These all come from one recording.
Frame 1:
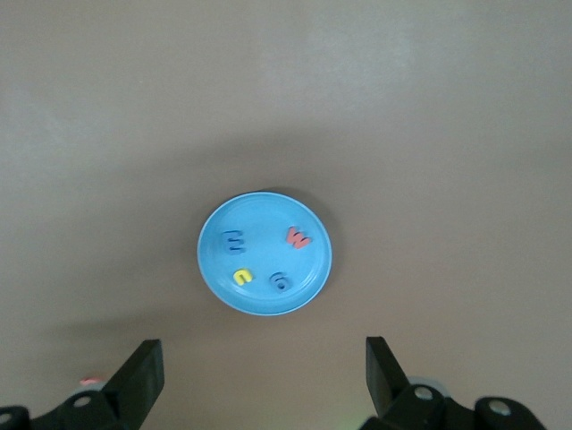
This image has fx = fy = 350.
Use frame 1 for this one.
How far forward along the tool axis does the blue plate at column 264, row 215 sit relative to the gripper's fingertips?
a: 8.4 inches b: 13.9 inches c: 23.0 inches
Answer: b
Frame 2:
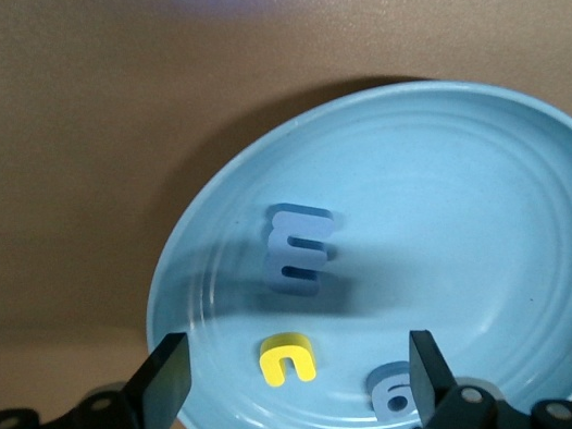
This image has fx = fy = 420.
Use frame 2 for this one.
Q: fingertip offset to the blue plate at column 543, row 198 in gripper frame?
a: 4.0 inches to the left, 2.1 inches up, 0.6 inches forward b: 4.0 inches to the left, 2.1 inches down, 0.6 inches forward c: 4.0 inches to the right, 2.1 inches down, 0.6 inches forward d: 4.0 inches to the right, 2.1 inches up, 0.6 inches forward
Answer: d
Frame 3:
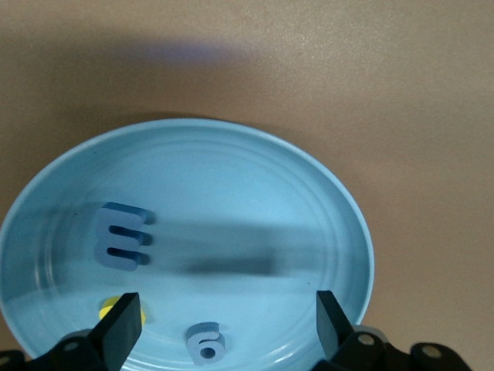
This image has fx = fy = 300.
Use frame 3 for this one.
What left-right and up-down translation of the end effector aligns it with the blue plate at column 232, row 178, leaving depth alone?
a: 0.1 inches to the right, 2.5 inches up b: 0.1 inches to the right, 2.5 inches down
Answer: a
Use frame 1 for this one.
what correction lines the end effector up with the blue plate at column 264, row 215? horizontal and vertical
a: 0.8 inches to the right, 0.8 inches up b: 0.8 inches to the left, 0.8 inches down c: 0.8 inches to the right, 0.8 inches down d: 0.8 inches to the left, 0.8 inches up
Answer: d
